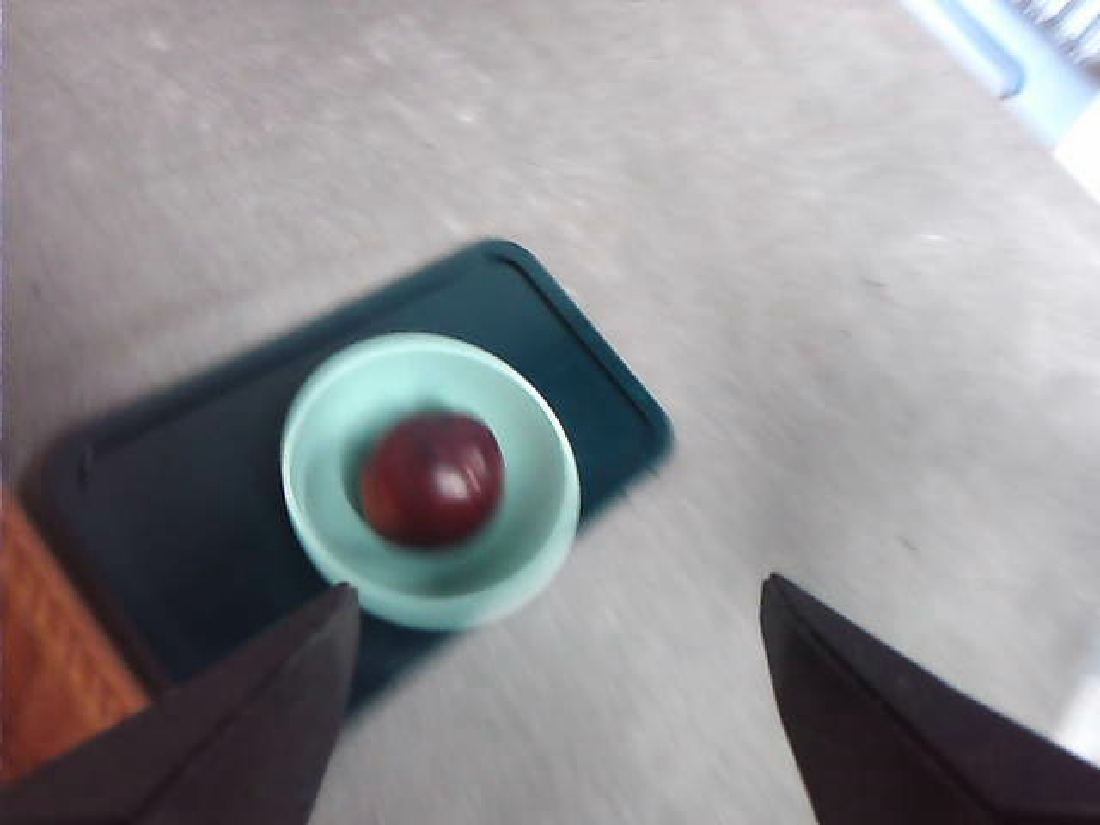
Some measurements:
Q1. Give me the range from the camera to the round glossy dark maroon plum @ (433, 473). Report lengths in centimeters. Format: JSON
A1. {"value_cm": 33.2}

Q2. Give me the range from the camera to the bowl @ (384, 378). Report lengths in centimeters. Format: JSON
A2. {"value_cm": 35.0}

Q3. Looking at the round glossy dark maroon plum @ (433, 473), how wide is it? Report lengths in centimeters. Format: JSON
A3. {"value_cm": 6.2}

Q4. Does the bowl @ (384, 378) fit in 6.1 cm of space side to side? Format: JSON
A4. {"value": false}

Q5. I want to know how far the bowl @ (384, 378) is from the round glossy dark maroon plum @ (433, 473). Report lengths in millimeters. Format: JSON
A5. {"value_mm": 52}

